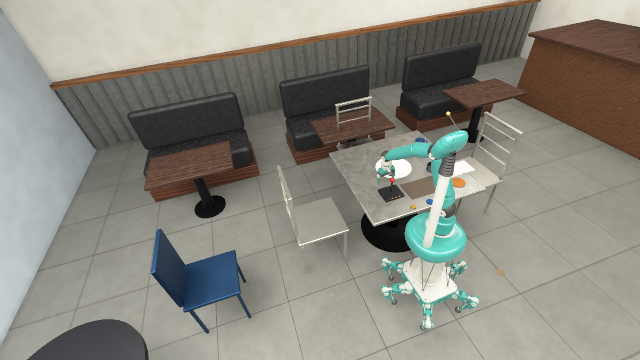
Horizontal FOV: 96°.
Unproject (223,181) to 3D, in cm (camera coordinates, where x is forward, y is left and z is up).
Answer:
(367.8, 122.3, -1.9)

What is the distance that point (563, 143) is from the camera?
3799 millimetres

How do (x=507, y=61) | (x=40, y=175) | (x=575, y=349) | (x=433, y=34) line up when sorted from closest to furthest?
1. (x=575, y=349)
2. (x=40, y=175)
3. (x=433, y=34)
4. (x=507, y=61)

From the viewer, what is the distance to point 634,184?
315.6 cm

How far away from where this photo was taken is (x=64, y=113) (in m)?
4.06

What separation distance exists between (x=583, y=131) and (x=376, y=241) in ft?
11.32

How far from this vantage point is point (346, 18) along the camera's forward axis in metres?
4.68

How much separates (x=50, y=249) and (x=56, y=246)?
0.06m

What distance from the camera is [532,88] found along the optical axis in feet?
14.61

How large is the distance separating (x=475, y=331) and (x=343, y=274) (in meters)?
1.09

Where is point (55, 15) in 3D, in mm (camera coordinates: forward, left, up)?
(3587, 3269, 2033)

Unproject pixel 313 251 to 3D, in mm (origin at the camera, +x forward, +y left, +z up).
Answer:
(2828, 63, -697)

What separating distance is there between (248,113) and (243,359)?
3.85 m

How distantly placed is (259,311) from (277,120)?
3.25 metres

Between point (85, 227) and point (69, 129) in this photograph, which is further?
point (69, 129)

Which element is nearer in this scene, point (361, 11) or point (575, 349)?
point (575, 349)

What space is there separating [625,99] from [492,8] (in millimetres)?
2875

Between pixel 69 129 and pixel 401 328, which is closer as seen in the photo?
pixel 401 328

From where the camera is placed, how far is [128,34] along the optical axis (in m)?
3.93

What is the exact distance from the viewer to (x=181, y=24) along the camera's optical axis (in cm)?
404.4

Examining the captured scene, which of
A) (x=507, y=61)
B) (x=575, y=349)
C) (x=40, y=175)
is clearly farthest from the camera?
(x=507, y=61)

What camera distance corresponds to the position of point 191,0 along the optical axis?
391.8 centimetres

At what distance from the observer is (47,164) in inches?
136.39
